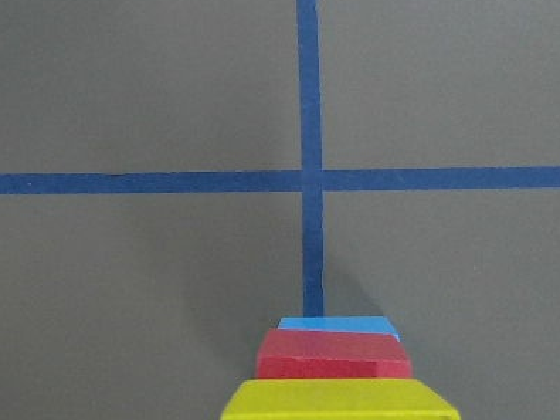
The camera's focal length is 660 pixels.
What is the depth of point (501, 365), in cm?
30.2
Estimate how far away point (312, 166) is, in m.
0.314
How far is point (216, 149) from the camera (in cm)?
31.7
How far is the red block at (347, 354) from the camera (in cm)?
21.9
